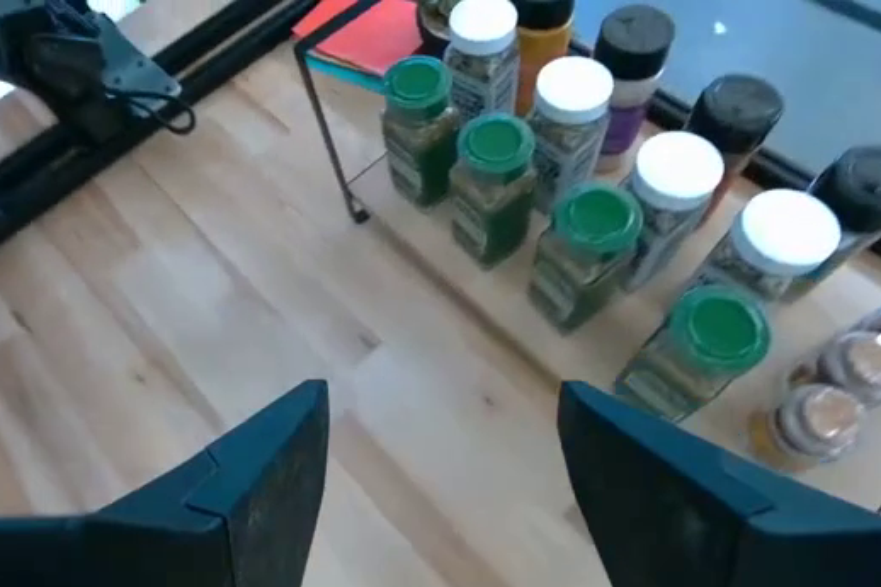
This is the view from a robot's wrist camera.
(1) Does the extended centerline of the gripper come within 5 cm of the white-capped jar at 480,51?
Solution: no
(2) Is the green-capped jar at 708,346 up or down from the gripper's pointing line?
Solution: down
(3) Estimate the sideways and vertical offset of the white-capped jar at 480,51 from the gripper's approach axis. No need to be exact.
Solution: 4 cm right / 8 cm up
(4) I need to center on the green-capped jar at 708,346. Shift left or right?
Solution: right
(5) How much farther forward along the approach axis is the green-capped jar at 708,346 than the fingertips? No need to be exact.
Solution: 14 cm
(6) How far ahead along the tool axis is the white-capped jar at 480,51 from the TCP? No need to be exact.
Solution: 28 cm
